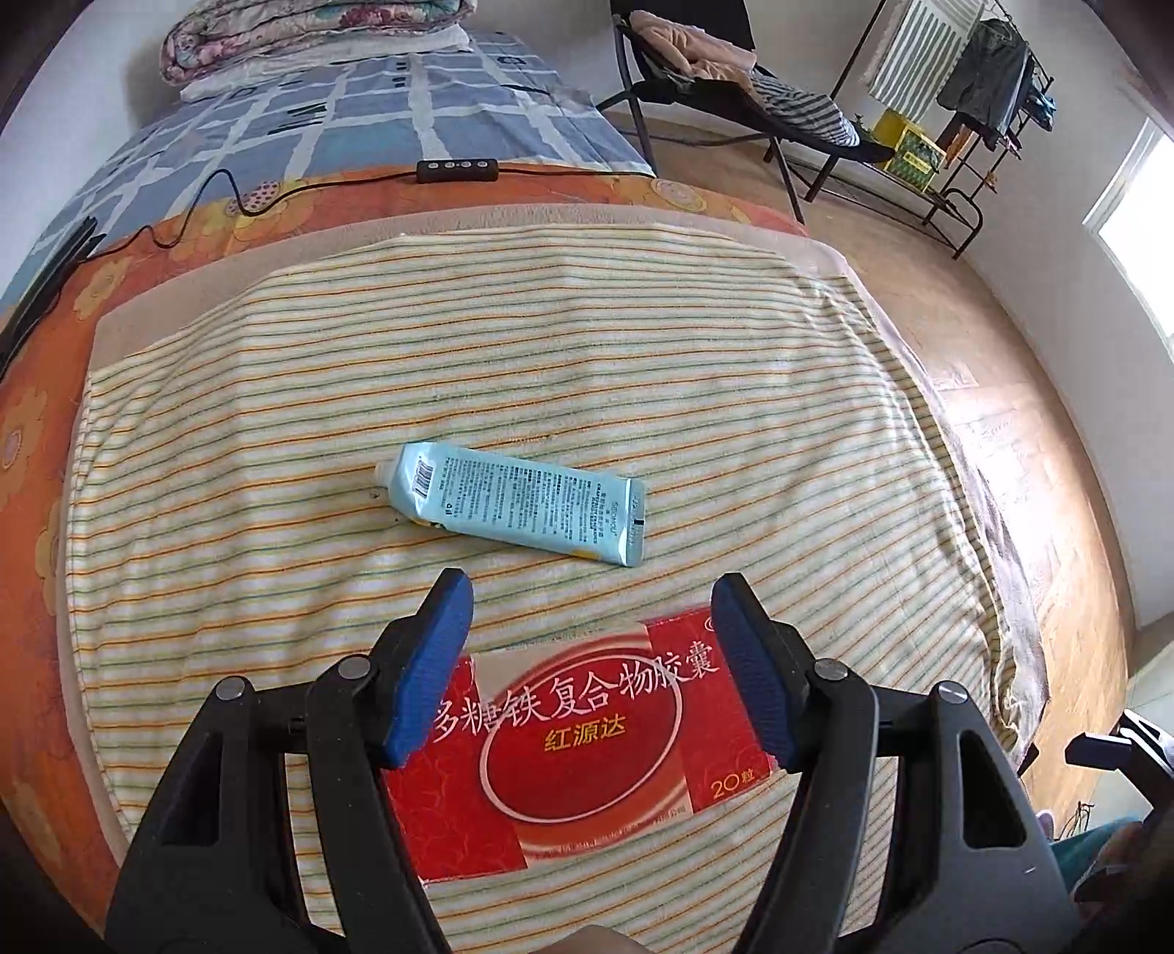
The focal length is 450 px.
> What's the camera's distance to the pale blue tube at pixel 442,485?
16.5cm
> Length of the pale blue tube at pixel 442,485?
11.0cm
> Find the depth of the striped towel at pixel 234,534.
13.9cm
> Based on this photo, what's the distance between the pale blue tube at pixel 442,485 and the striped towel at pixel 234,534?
9.2cm
